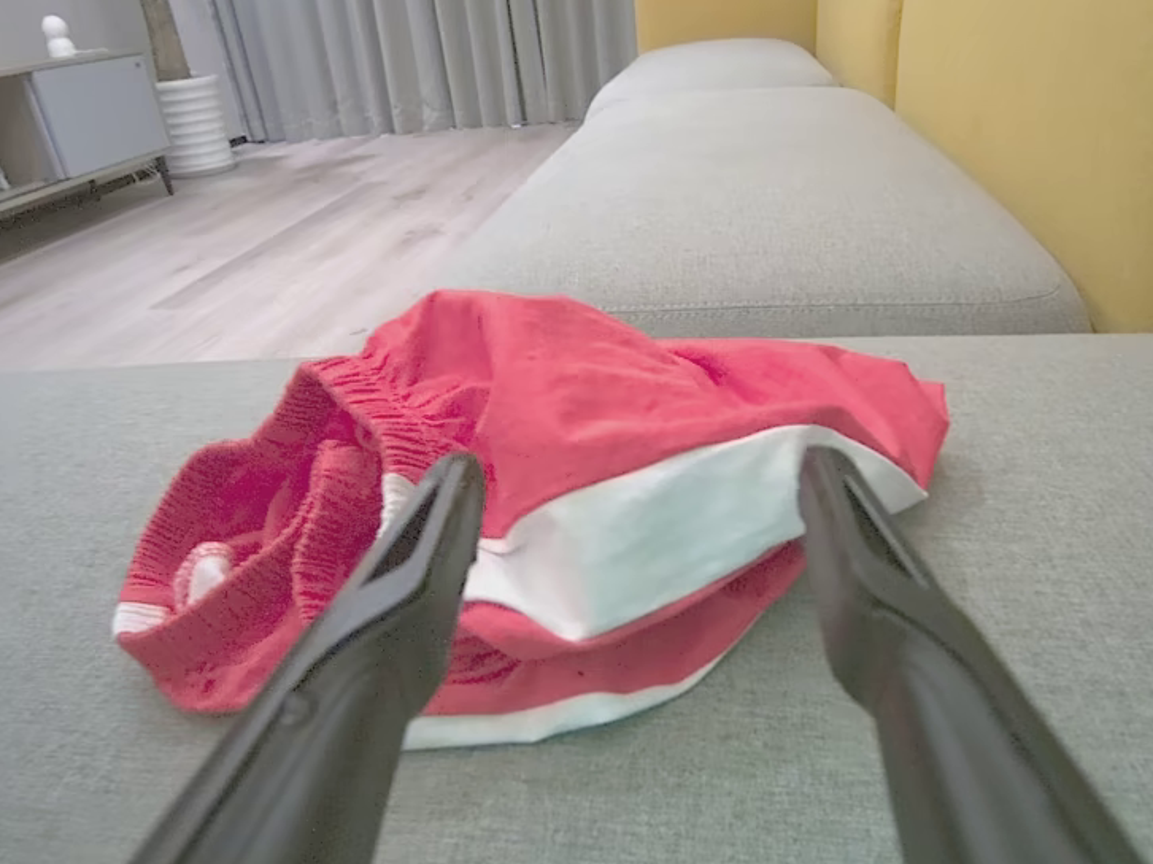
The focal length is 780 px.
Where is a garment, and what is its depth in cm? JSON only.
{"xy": [639, 434], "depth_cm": 20.1}
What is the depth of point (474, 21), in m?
3.434
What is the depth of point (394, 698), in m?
0.078
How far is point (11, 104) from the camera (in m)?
2.252
